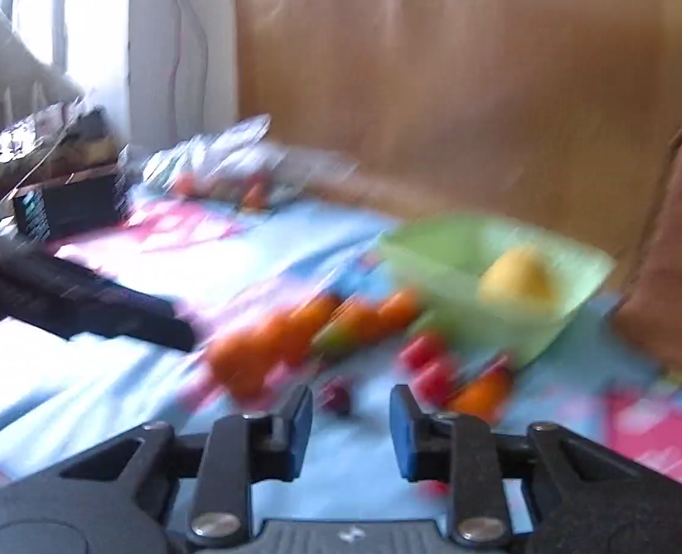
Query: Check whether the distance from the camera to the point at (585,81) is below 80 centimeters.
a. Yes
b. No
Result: a. Yes
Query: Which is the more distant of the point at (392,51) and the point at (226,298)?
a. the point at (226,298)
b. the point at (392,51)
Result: b. the point at (392,51)
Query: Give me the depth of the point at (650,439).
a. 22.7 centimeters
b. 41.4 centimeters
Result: a. 22.7 centimeters
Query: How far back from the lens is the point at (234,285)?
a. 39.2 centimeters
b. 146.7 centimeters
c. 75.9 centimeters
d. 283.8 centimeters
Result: a. 39.2 centimeters
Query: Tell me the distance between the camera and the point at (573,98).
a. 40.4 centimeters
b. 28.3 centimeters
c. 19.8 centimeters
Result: a. 40.4 centimeters
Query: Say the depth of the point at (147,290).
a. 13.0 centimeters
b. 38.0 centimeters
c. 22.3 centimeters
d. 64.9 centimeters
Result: b. 38.0 centimeters
